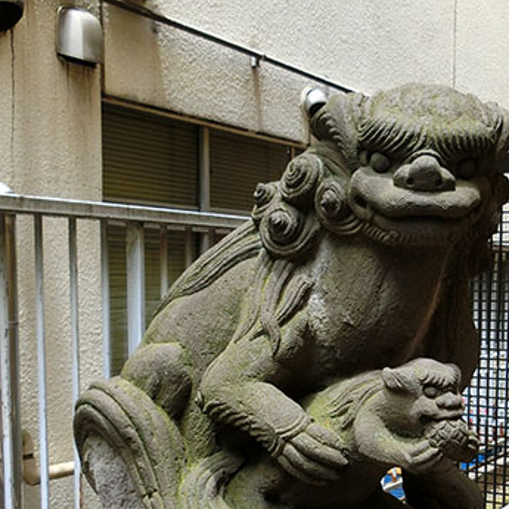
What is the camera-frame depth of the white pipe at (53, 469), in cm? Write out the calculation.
Edges: (27, 430), (27, 484)
Real span parallel to the image plane: about 19.4 cm
Apparent span = 484 - 430 = 54 px
Focal length: about 860 px
Distance from the camera = focal length * real span / apparent span = 860 * 19.4 / 54 = 309.0 cm
